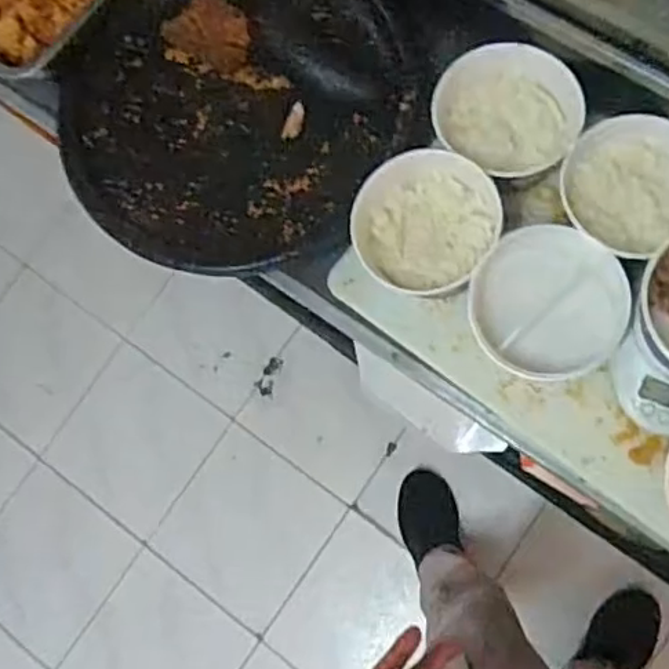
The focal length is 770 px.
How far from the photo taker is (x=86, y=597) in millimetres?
1610

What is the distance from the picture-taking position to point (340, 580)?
1.454 meters

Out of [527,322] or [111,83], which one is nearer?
[527,322]

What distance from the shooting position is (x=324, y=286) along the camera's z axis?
2.423 feet

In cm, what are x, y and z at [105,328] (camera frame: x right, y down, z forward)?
(-47.6, -1.2, 167.1)

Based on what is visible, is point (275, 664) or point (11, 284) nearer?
point (275, 664)

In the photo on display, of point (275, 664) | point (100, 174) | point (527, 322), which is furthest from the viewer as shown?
point (275, 664)

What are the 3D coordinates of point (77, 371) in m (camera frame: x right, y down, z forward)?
(-0.532, 0.078, 1.671)

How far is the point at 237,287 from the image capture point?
1.594 m

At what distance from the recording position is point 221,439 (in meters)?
1.583

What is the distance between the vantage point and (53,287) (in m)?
1.688

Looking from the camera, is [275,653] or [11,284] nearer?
[275,653]

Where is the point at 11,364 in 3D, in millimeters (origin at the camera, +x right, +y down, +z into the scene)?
(-678, 64, 1707)

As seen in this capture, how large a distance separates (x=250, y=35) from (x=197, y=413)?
965mm

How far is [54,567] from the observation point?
1644mm

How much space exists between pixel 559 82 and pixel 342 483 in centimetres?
97.7

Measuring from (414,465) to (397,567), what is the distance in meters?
0.190

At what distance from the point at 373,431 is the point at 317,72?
0.850 m

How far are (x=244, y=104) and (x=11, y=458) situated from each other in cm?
119.7

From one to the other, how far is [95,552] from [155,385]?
13.97 inches

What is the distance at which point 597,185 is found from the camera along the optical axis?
65.6 cm

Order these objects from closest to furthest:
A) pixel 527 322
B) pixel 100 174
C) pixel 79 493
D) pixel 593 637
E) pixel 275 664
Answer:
pixel 527 322
pixel 100 174
pixel 593 637
pixel 275 664
pixel 79 493

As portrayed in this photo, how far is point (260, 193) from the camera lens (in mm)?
741
